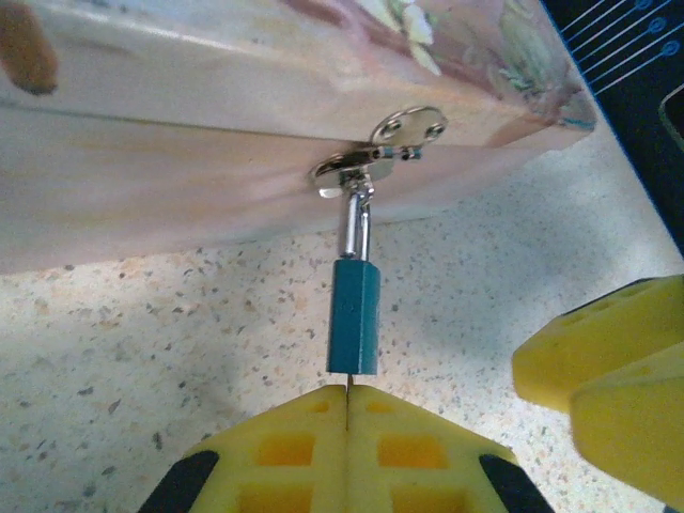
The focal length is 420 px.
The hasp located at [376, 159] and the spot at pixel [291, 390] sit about 8.1 cm from each other.
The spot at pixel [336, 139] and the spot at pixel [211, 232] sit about 5.4 cm from each other.
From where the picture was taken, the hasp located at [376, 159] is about 9.7 cm away.
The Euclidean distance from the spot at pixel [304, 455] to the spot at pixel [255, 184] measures 6.0 cm.
